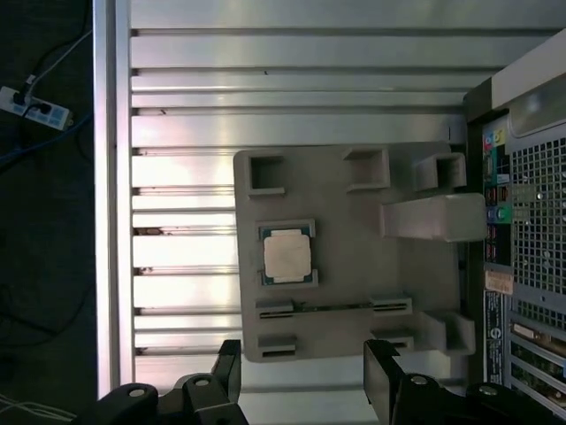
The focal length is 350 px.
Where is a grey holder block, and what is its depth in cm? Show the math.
Location: (445, 217)
Edge pixels: (432, 197), (435, 239)
Apparent size = sqrt((435 - 432)**2 + (239 - 197)**2) = 42 px
Actual size ~ 2.7 cm
Depth = focal length * actual size / apparent size = 350 * 2.7 / 42 = 22.5 cm
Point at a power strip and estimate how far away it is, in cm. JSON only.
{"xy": [59, 117], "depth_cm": 114.4}
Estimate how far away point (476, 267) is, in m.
0.337
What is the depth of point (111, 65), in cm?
34.7
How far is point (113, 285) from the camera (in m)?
0.346
